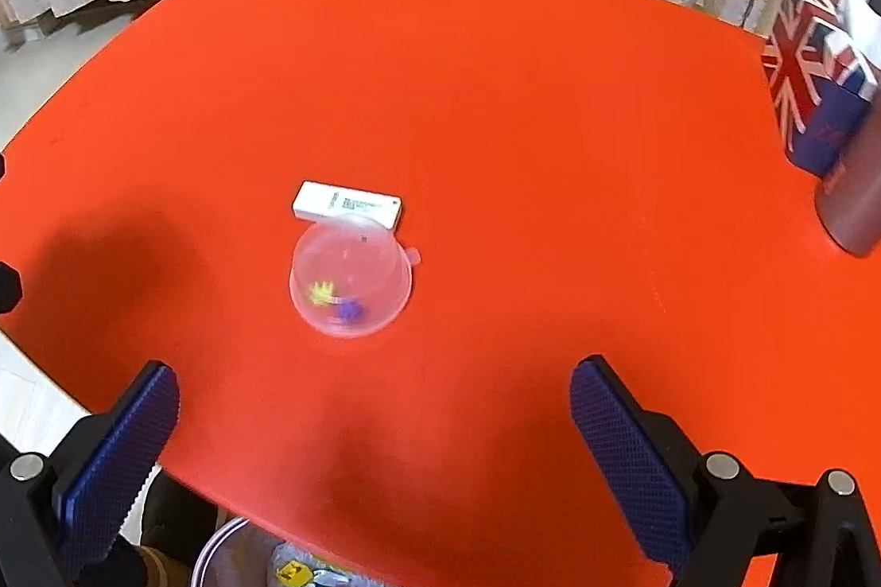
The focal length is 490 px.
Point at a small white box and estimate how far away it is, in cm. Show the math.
Position in the image: (346, 202)
Opposite edges: (295, 198), (399, 216)
Apparent span = √((399 − 295)² + (216 − 198)²) = 106 px
Actual span ≈ 5.9 cm
Depth = focal length × actual span ÷ apparent span = 490 × 5.9 ÷ 106 = 27.3 cm
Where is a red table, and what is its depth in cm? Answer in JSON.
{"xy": [531, 97], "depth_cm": 31.8}
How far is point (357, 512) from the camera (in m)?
0.179
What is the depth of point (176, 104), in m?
0.351
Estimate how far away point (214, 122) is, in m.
0.332
